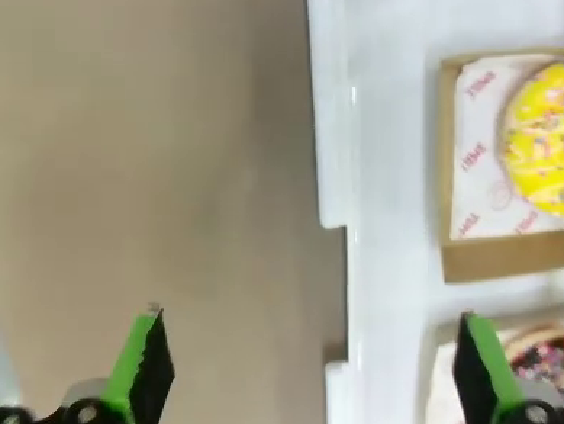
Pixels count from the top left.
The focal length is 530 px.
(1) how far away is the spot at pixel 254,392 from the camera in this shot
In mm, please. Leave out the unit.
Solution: 368
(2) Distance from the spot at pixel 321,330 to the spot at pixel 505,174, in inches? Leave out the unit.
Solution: 6.2
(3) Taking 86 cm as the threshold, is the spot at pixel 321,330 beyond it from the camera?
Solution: no
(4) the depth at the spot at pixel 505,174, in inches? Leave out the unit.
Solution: 11.9
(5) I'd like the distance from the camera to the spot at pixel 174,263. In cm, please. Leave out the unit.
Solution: 32.7
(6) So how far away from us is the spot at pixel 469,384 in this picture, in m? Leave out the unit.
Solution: 0.125
